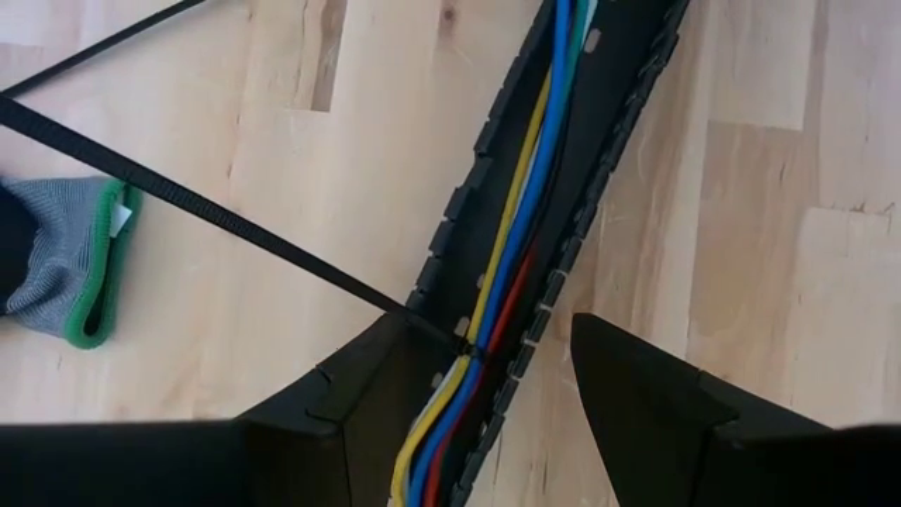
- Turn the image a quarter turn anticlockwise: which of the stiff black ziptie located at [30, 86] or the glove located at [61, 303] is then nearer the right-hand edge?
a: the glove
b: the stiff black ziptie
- a
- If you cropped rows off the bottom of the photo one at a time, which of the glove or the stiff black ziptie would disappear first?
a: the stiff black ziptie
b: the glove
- b
